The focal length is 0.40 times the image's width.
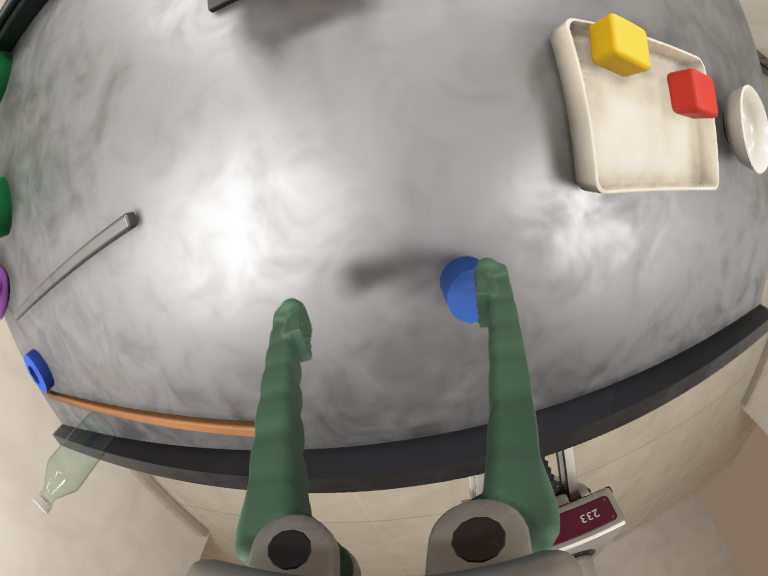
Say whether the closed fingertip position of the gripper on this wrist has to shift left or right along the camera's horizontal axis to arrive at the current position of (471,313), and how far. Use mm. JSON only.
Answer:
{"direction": "right", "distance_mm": 54}

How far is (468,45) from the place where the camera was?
6.20 inches

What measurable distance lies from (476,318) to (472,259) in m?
0.04

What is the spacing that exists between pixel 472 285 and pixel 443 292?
2.4cm

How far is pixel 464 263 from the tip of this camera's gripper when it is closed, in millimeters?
58

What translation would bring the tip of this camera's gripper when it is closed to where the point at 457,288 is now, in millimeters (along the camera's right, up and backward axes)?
(43, 5, -13)

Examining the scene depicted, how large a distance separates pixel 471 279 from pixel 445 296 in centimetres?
2.1

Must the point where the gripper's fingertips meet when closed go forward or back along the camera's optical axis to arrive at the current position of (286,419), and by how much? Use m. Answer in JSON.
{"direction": "back", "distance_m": 0.090}

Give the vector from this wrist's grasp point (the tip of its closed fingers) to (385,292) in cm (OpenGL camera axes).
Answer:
(-0.2, 0.2, -5.1)

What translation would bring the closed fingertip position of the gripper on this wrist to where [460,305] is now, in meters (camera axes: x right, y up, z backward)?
(0.046, -0.006, -0.018)

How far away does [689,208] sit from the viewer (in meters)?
0.19

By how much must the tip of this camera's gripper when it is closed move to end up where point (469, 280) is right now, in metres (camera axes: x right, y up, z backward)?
(0.050, 0.010, -0.011)

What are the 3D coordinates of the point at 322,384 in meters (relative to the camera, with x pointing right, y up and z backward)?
(-0.054, -0.085, -0.256)

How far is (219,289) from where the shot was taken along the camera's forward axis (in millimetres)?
225

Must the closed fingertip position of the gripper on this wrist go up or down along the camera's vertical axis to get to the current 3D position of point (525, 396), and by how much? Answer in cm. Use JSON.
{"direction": "down", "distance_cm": 2.3}

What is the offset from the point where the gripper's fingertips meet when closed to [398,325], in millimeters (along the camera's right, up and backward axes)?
(8, -24, -60)

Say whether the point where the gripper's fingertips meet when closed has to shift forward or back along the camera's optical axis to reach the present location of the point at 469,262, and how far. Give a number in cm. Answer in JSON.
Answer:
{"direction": "forward", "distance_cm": 2.2}

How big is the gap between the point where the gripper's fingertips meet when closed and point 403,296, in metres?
0.05

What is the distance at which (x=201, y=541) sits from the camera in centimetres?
203.4

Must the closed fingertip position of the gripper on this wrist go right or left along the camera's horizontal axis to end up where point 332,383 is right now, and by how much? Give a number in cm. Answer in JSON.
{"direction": "left", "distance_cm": 4.9}
